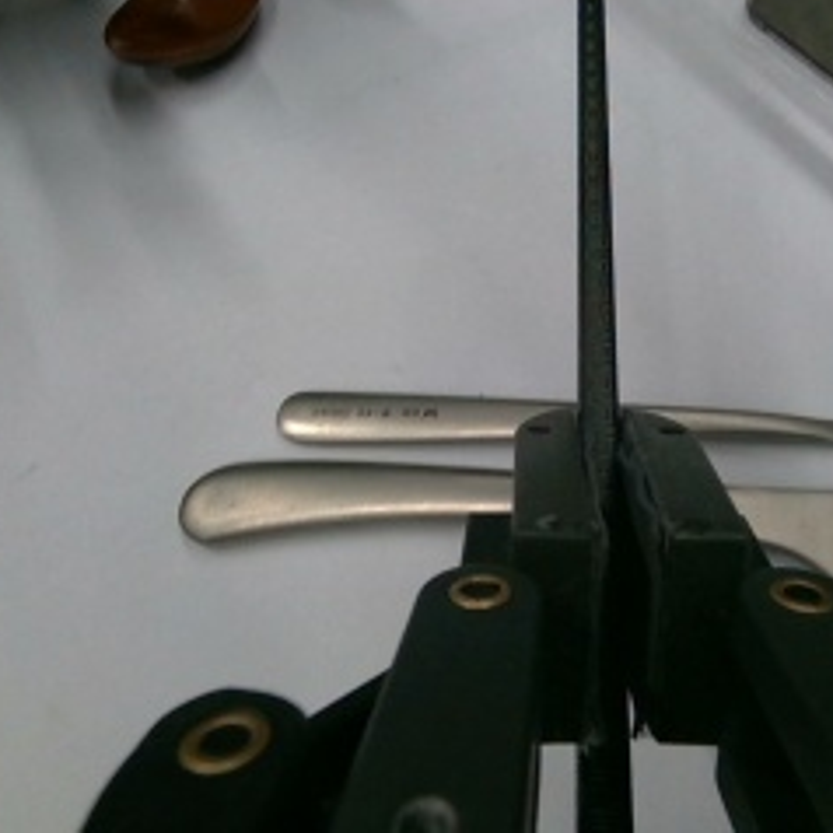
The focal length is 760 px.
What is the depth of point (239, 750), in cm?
5.6
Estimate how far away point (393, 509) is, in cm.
16.1
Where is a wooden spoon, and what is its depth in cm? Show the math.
Pixel: (173, 29)
Edge pixels: (106, 29), (246, 29)
Size in pixels = 246 - 106 = 140 px
True size ~ 4.4 cm
Depth = focal length * true size / size in pixels = 760 * 4.4 / 140 = 23.9 cm
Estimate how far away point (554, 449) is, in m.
0.091
